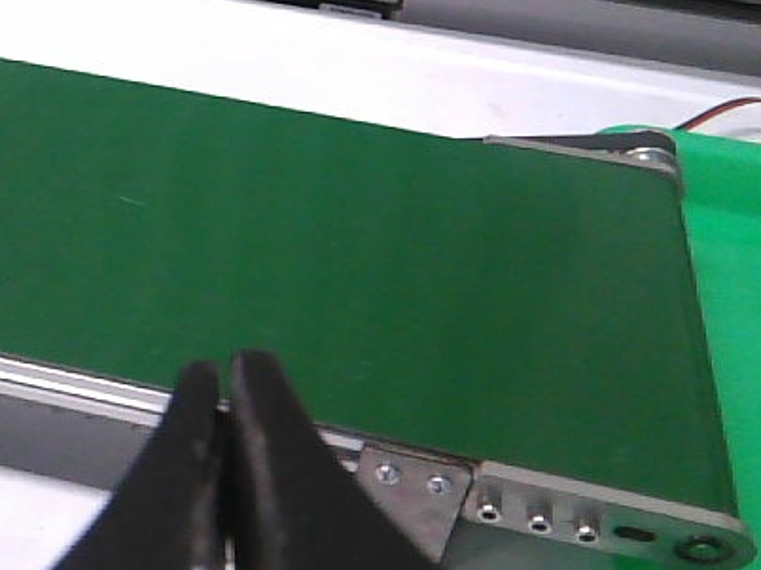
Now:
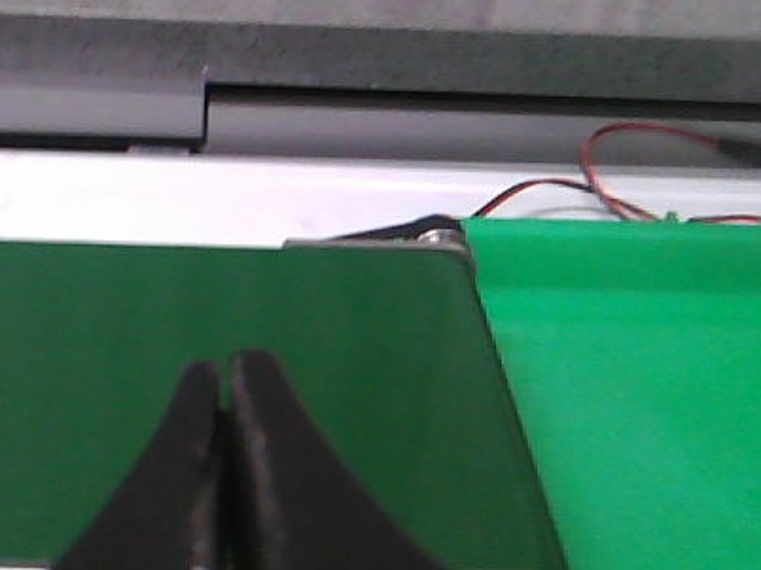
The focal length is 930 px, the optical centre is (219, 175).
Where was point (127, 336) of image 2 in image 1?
[321, 208]
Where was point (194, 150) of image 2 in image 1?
[386, 16]
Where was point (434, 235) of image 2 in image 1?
[644, 153]
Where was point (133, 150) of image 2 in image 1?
[324, 8]
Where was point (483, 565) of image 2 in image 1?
[647, 488]
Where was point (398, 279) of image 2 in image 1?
[598, 191]
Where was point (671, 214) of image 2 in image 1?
out of view
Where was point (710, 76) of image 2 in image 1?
out of view
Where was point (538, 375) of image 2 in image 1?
[719, 303]
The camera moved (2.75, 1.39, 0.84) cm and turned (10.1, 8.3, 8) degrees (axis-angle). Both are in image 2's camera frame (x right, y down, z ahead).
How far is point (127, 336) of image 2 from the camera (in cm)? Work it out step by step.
Same point in image 1: (321, 208)
Lens distortion: small
Corrected for the turn = (321, 208) rotated by (-10.1, -8.3, -8) degrees = (202, 369)
Parallax in x = 202 − 127 = 75 px
Pixels from centre = 202 − 219 = -17 px
Depth = (focal length × move right − pixels from centre × move ahead) ÷ parallax = (930 × 2.75 − (-17) × 0.84) ÷ 75 = (2557.5 − (-14.28)) ÷ 75 = 2571.78 ÷ 75 = 34.3 cm
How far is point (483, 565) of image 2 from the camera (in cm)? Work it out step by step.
Same point in image 1: (647, 488)
Lens distortion: small
Corrected for the turn = (647, 488) rotated by (-10.1, -8.3, -8) degrees = (567, 602)
Parallax in x = 567 − 483 = 84 px
Pixels from centre = 567 − 219 = 348 px
Depth = (focal length × move right − pixels from centre × move ahead) ÷ parallax = (930 × 2.75 − 348 × 0.84) ÷ 84 = (2557.5 − 292.32) ÷ 84 = 2265.18 ÷ 84 = 27.0 cm
